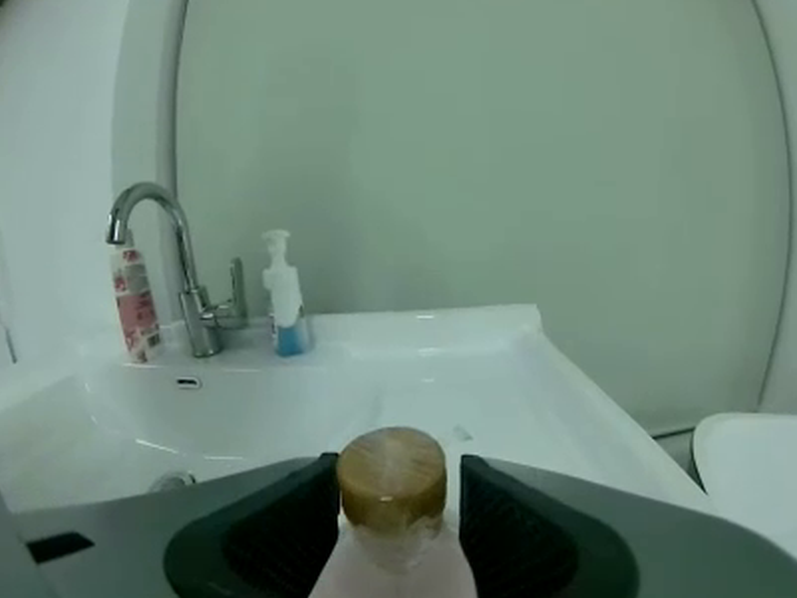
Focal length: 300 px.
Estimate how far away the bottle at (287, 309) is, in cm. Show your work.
Physical size: about 16.5 cm
Edges: (275, 230), (294, 354)
Apparent size = sqrt((294 - 275)^2 + (354 - 230)^2) = 125 px
Distance from the camera = focal length * physical size / apparent size = 300 * 16.5 / 125 = 39.6 cm
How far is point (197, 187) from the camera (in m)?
0.59
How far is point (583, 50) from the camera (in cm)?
42.2
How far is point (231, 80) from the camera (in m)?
0.53
